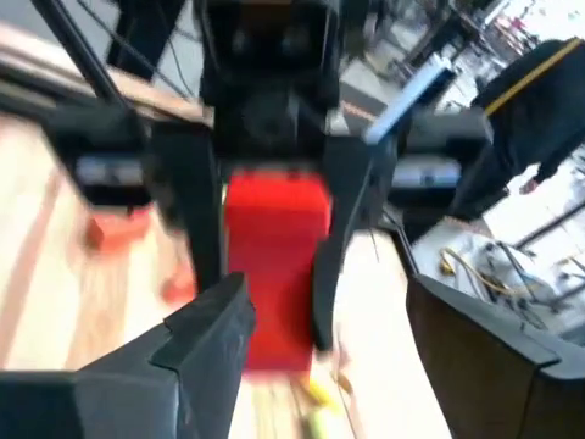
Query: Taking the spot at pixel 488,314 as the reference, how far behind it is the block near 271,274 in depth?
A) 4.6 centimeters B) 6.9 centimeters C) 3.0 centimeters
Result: A
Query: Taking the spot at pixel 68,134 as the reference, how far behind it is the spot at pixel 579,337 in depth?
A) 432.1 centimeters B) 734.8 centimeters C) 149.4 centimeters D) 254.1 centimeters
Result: D
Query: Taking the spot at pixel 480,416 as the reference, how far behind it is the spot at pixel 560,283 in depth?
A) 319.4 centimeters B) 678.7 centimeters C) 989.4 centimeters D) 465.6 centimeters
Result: A
